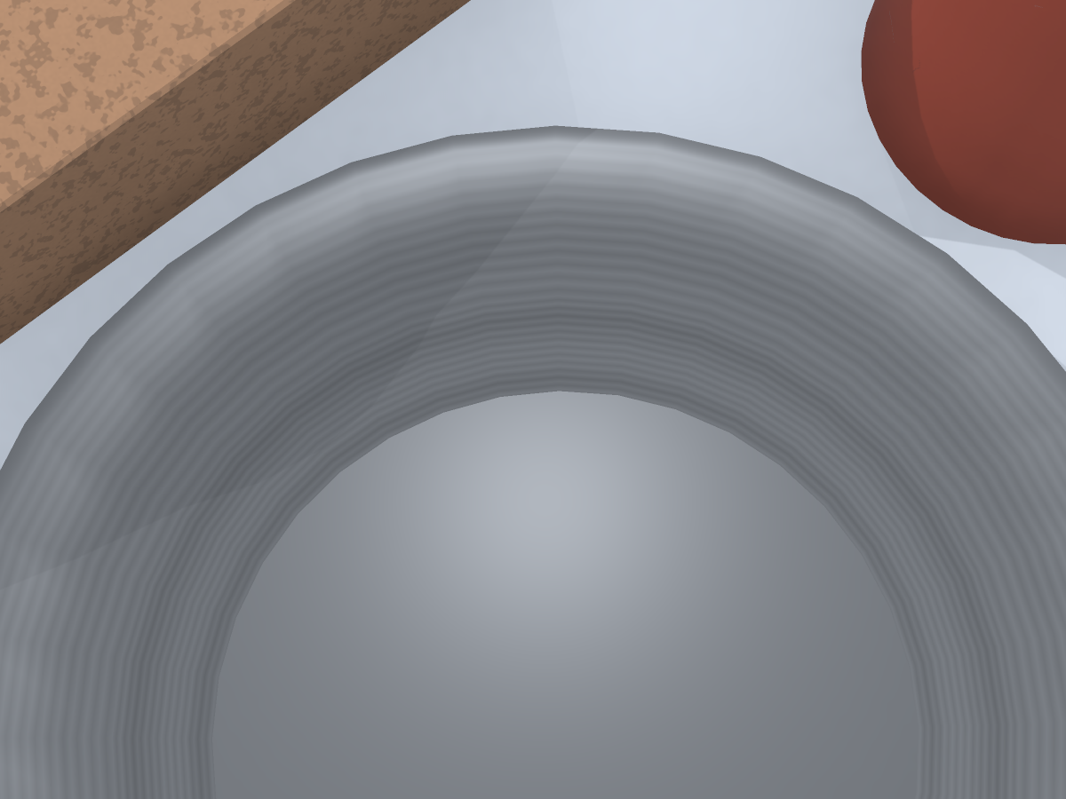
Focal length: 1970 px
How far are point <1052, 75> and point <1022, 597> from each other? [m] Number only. 0.086
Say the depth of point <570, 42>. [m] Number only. 0.352
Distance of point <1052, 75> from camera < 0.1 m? no
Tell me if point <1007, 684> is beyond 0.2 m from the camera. yes
